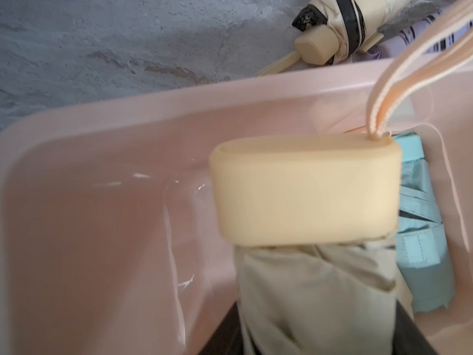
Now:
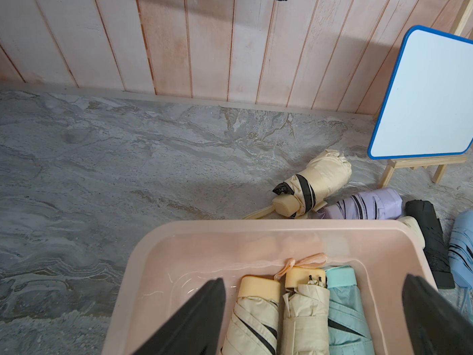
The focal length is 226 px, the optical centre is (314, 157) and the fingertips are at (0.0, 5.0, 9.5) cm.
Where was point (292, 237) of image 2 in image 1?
[323, 100]
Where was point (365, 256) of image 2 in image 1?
[448, 116]
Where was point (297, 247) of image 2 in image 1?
[331, 115]
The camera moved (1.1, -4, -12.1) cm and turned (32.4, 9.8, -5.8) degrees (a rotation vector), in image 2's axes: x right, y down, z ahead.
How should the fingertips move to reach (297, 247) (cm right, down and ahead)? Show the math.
In image 1: (331, 115)
Lens distortion: small
Without the rotation = (331, 115) rotated by (-32.4, -9.8, 5.8) degrees = (289, 248)
Parallax in x = 289 − 297 = -8 px, too small to triangulate
Depth by eye ≈ 26.8 cm
Right of the camera ≈ -2.0 cm
Down from the camera ≈ 9.9 cm
Offset = (right, down, depth) − fingertips = (-2.0, 9.9, 26.8) − (0.0, 5.0, 9.5) = (-2.0, 4.9, 17.3) cm
Between the fingers? no
